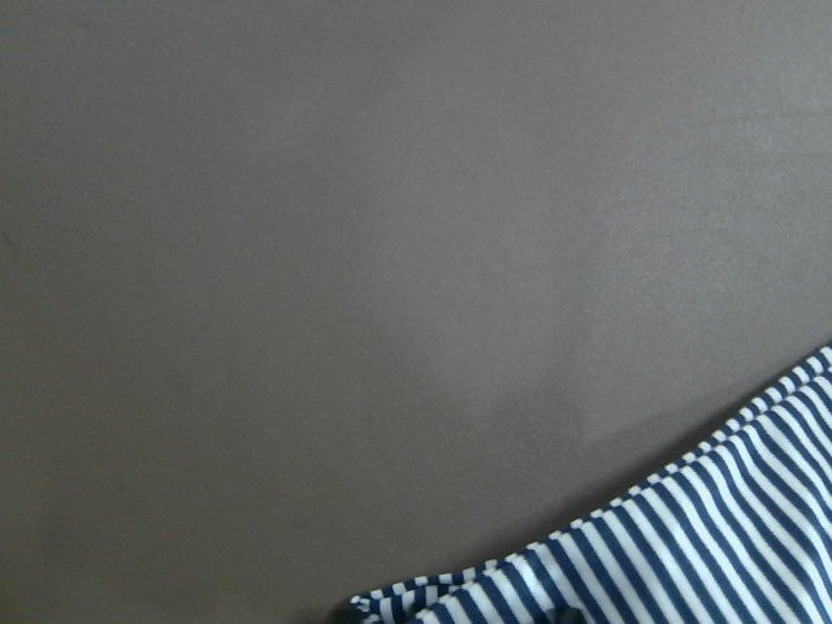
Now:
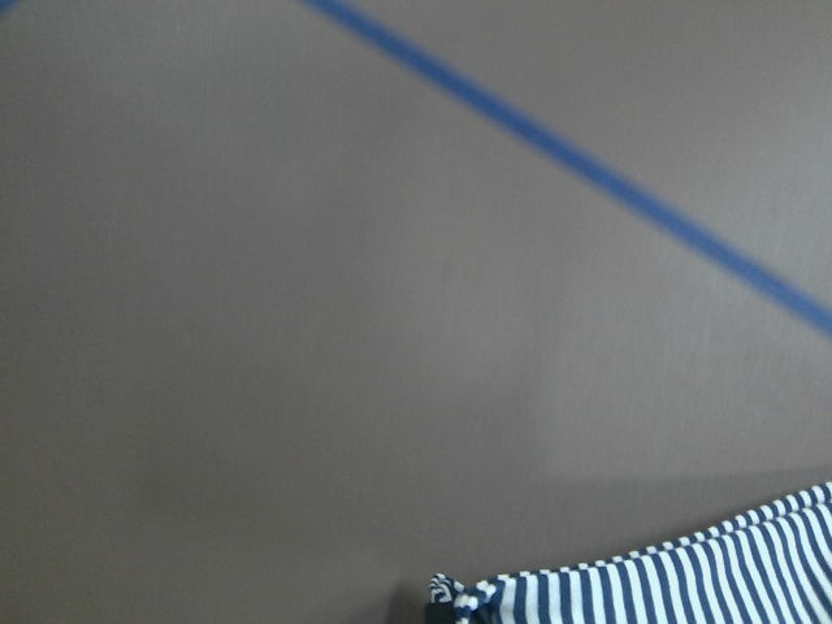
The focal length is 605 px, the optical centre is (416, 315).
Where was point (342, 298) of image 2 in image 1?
out of view
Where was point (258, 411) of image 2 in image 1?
[265, 45]
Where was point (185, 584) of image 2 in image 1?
[192, 216]
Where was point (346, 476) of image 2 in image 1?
[366, 115]
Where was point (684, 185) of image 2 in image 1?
out of view
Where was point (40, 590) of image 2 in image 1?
[31, 218]
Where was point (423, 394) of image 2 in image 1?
[449, 36]
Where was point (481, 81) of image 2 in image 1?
out of view
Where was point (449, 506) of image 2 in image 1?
[479, 149]
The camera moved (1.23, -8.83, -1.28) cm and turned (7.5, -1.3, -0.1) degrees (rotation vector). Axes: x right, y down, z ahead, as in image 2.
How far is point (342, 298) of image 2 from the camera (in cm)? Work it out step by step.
Match in image 1: out of view, so can't triangulate
Depth by eye: about 21.7 cm
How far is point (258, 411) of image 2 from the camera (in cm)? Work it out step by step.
Match in image 1: (265, 45)
Lens distortion: small
Corrected for the turn = (265, 45) rotated by (-7.5, 1.3, 0.1) degrees = (287, 136)
Disparity in y = 136 - 411 = -275 px
Pixels from centre = 136 - 315 = -179 px
Depth = (focal length * move down - pixels from centre * move ahead) / disparity = (605 * (-8.83) - (-179) * (-1.28)) / (-275) = (-5342.15 - 229.12) / (-275) = -5571.27 / (-275) = 20.3 cm
